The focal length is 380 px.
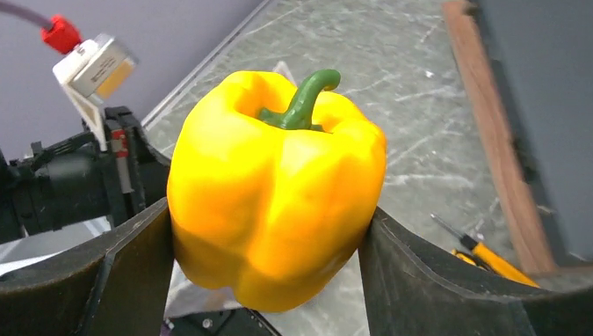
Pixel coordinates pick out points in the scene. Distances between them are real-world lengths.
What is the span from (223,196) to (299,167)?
0.074 feet

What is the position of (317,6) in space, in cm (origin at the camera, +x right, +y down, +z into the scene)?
(3.8, -29.9, 70.2)

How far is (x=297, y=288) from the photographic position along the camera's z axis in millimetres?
128

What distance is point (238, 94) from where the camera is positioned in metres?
0.115

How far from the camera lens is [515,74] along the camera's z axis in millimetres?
247

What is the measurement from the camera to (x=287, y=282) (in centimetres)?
12.3

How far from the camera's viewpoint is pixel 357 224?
116 mm

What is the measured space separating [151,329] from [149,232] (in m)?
0.031

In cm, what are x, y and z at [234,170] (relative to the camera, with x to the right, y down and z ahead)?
(-1.7, 0.1, 10.2)

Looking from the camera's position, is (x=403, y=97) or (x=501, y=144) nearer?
(x=501, y=144)

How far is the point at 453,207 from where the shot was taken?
0.510 m

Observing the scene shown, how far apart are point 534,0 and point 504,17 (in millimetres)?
22

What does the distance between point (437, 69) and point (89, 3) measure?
528 mm

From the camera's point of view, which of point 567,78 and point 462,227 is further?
point 462,227

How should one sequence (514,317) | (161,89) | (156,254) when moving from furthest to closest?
(161,89), (156,254), (514,317)

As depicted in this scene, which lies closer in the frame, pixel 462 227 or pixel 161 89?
pixel 462 227

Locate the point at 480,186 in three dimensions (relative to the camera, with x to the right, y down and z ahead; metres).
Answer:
(0.244, 0.025, 0.514)

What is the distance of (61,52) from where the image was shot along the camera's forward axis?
248mm

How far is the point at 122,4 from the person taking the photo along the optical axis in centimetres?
56.2

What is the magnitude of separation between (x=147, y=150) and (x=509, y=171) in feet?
1.465

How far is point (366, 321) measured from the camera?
473mm

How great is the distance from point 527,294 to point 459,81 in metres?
0.581

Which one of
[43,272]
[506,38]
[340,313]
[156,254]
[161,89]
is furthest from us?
[161,89]
